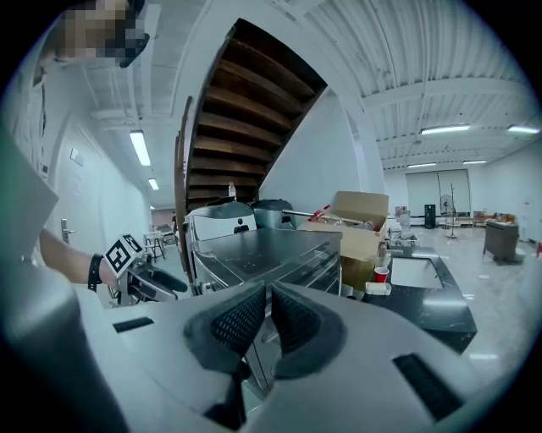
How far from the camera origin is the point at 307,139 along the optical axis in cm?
150.6

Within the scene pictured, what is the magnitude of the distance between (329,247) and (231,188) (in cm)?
105.5

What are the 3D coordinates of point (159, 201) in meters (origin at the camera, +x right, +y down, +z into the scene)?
(-3.664, -0.493, 3.396)

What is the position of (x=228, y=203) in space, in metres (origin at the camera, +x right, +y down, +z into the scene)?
(-0.358, -0.110, 1.024)

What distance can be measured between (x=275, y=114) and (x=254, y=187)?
1272 millimetres

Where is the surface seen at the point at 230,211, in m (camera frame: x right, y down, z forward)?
(-0.325, -0.046, 0.993)

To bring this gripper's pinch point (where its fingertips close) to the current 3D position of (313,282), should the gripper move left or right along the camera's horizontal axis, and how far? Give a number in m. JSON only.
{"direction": "right", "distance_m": 0.144}

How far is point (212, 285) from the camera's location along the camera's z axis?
0.26m

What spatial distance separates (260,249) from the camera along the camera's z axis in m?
0.43

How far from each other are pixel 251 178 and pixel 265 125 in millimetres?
933

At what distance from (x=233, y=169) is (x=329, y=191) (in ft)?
4.33

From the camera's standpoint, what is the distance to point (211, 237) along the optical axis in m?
0.92

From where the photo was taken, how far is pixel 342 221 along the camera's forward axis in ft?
2.93

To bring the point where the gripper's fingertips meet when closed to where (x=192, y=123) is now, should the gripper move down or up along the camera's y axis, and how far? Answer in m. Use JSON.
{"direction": "up", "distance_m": 0.958}

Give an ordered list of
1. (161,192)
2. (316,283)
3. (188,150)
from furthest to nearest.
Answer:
1. (161,192)
2. (188,150)
3. (316,283)

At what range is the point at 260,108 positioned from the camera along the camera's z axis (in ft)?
3.91

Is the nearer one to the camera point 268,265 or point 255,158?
point 268,265

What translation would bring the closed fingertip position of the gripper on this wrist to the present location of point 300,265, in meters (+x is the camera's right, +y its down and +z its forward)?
(0.084, 0.080, 0.221)

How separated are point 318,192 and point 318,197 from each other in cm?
6.6

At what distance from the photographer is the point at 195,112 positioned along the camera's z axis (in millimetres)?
907

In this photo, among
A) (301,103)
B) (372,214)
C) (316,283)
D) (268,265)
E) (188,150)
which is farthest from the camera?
(301,103)

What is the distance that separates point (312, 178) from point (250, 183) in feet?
3.50

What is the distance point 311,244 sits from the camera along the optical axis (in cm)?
42.5

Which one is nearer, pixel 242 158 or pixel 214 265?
pixel 214 265

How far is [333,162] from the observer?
1.37 metres

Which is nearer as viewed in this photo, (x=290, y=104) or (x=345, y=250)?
(x=345, y=250)

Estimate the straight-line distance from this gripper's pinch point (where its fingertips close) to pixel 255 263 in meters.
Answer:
0.22
